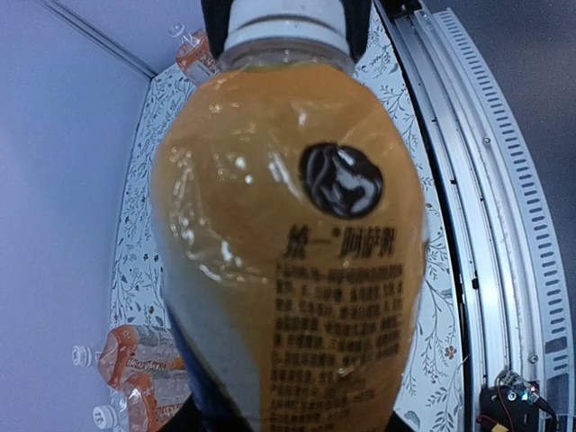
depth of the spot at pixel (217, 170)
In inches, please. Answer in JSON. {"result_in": 1.7}
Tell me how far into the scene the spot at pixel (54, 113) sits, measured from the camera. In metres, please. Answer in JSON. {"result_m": 0.595}
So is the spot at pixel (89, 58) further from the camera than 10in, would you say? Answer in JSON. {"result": true}
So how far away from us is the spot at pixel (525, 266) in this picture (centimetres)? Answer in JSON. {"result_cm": 27.4}
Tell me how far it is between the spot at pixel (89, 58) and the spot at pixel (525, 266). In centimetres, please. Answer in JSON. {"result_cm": 108.8}
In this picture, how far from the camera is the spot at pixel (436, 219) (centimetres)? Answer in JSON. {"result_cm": 34.7}
